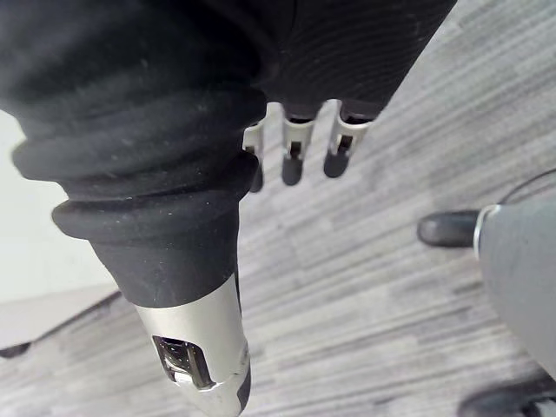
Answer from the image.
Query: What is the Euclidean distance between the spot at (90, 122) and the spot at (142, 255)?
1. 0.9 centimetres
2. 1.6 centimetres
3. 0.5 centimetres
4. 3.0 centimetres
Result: 4
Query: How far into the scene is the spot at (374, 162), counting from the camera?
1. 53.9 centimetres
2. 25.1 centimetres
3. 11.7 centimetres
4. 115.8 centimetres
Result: 1
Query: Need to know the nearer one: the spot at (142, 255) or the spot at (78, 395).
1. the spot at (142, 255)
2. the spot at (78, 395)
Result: 1
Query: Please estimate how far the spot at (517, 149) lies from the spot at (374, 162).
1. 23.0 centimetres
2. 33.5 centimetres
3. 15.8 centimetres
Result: 1
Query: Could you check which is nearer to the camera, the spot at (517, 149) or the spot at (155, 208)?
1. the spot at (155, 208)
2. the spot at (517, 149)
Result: 1
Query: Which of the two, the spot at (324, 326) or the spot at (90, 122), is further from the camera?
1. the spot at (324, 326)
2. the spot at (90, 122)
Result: 1
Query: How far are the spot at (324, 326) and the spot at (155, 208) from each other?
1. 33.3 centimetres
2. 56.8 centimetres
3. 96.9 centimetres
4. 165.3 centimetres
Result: 2
